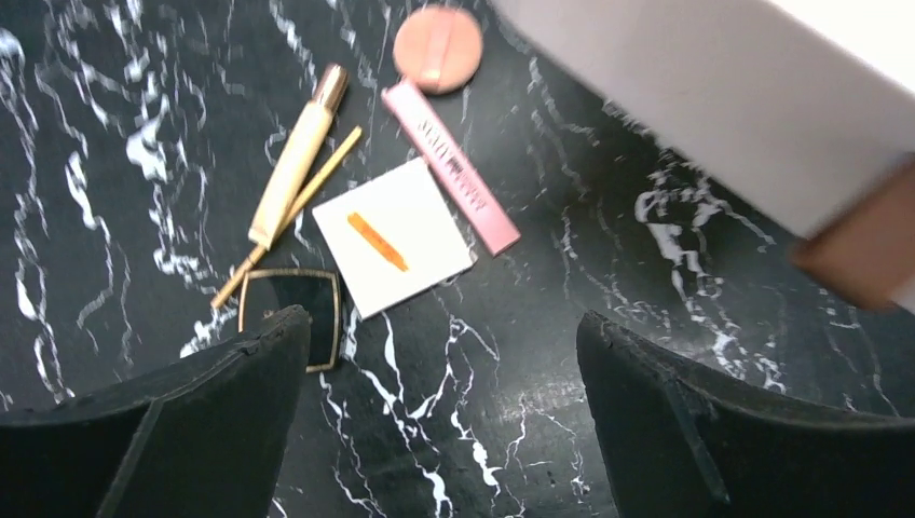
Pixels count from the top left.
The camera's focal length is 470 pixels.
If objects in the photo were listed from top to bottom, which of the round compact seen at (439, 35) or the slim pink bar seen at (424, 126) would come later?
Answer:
The slim pink bar
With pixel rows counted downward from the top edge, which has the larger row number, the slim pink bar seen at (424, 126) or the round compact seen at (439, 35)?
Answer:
The slim pink bar
